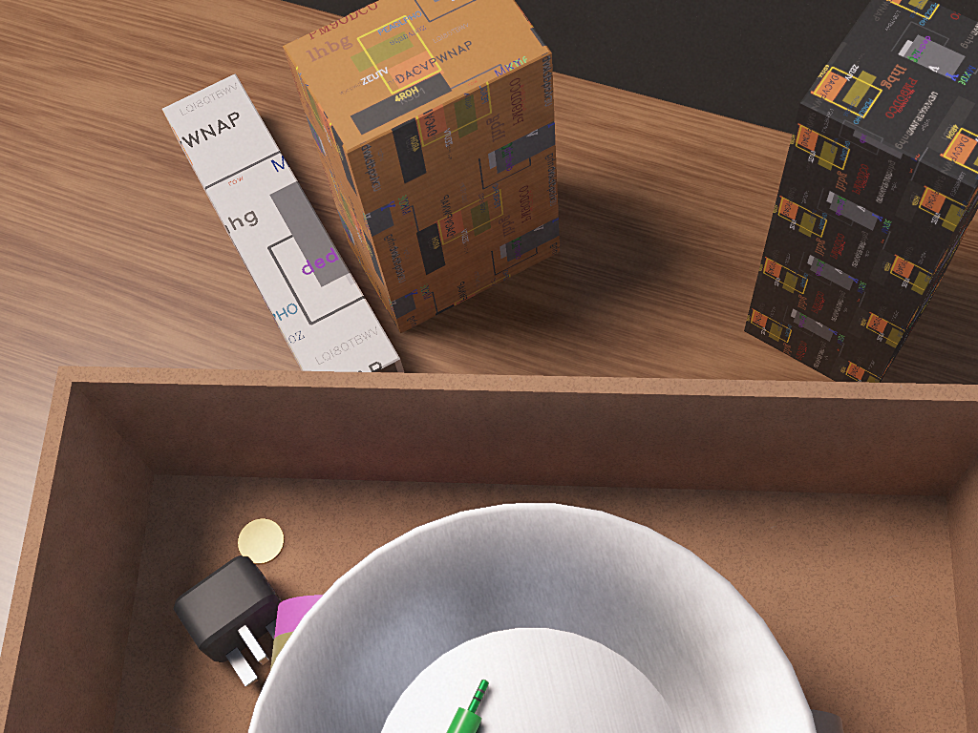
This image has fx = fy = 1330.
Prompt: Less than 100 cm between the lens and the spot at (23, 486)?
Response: Yes

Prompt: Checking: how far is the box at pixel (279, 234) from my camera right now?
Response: That's 67.8 cm.

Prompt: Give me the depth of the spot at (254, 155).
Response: Maybe 69.9 cm.

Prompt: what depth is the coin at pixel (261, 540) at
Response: Roughly 64.5 cm from the viewpoint.

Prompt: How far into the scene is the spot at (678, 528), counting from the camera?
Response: It's 63.6 cm away.

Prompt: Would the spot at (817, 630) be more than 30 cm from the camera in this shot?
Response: Yes

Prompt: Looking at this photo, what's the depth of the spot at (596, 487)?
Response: The depth is 64.7 cm.

